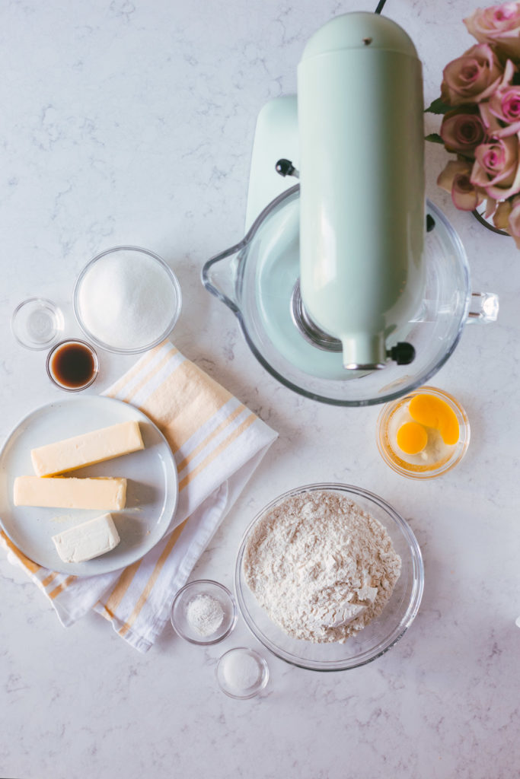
* **length (the glass mixing bowl near <321, 364>):** 28 cm
* **the stand mixer near <349, 227> length estimate:** 32 cm
* **the pale yellow butter near <87, 449> overall length:** 12 cm
* **the butter stick near <71, 492> - width:** 3 cm
* **the pale yellow butter near <87, 449> - width:** 3 cm
* **the stand mixer near <349, 227> breadth:** 20 cm
